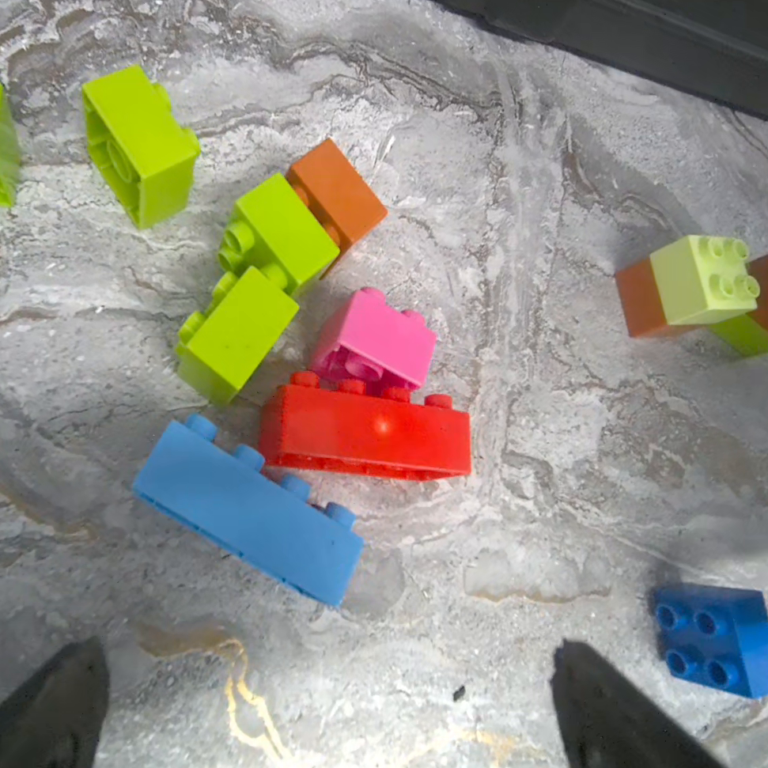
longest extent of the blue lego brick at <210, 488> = 0.063 meters
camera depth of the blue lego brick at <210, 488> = 0.142 meters
